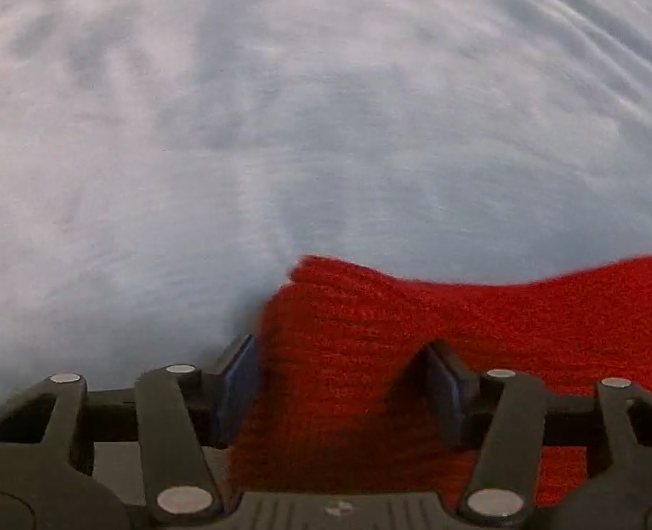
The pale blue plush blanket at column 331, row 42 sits 29.3 centimeters from the camera.
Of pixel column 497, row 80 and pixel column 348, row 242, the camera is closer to pixel column 348, row 242.
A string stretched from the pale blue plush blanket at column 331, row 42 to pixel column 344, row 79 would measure 3.0 centimeters.
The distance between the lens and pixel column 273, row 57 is 27.8 centimeters.
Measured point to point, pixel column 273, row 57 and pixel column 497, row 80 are 14.2 centimeters apart.
